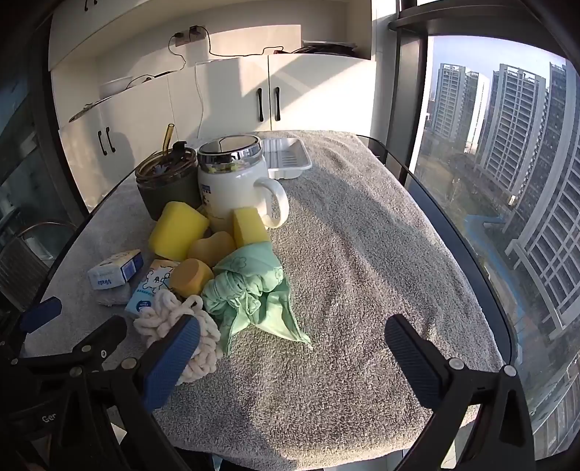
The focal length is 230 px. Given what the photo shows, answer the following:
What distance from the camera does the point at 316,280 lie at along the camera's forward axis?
0.237m

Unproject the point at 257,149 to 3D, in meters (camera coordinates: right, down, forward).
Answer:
(-0.036, -0.095, 0.233)

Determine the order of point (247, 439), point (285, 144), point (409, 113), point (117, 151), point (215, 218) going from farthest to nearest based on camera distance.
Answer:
point (117, 151) > point (409, 113) > point (285, 144) > point (215, 218) > point (247, 439)

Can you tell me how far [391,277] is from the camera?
0.237m

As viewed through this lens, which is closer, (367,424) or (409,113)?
(367,424)

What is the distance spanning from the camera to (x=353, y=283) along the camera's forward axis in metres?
0.232

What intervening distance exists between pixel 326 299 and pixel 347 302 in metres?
0.022

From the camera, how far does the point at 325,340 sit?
0.605 ft

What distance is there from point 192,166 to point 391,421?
0.331 m

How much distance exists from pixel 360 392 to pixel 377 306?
0.089m

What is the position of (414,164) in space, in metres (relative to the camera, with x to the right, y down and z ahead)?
(0.504, -0.298, 0.784)

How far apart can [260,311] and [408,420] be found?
0.535 feet

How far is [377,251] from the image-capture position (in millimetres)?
269

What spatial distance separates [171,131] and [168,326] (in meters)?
0.212

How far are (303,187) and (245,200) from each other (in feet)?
0.546

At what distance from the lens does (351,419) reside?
5.01 inches

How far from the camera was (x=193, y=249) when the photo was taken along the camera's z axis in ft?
0.774

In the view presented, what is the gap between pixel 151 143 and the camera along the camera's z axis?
0.762 m

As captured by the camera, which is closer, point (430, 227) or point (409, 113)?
point (430, 227)

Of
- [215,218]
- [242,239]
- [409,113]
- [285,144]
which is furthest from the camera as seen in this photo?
[409,113]

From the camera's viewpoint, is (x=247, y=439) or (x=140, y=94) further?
(x=140, y=94)

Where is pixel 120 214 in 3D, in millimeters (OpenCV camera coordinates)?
(-338, -48, 355)

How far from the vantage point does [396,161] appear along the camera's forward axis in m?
0.529
